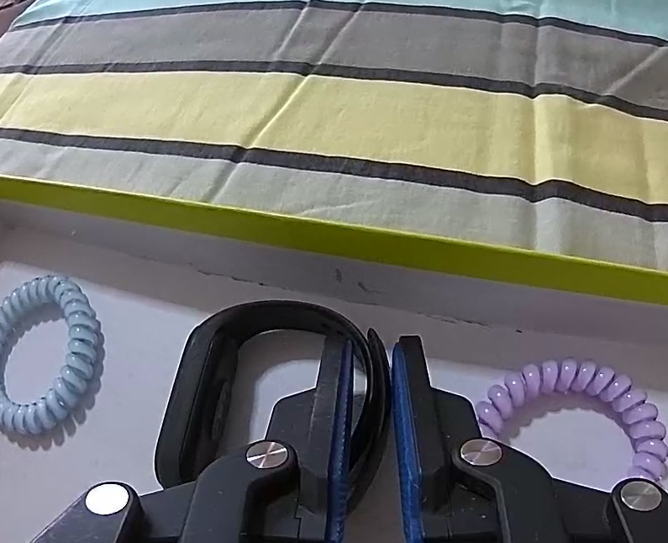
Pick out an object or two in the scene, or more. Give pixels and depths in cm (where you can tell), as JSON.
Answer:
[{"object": "light-blue coil bracelet", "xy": [40, 355]}, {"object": "black wristband", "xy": [238, 366], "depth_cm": 14.3}, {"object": "purple coil bracelet", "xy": [574, 421]}]

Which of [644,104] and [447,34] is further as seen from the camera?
[447,34]

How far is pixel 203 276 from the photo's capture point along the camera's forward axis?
15.9cm

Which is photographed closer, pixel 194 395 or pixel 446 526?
pixel 446 526

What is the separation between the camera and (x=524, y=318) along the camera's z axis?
0.128 meters

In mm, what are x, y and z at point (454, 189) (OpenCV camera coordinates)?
(40, -27, 168)

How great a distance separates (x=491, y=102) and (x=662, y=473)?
14.5 centimetres

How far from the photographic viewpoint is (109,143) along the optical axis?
0.685ft

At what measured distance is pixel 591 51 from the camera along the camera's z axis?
0.634 ft

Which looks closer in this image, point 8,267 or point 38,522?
point 38,522

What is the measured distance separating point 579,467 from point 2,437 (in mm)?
173

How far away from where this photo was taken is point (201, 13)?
0.252 meters

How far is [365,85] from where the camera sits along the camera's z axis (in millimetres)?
201

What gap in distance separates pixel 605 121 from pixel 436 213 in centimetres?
8.1

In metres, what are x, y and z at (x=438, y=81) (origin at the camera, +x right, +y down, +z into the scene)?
(0.042, -0.077, 0.196)

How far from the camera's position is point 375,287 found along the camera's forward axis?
0.137 meters

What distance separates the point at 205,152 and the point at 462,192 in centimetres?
9.9

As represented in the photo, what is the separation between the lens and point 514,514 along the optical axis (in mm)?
66
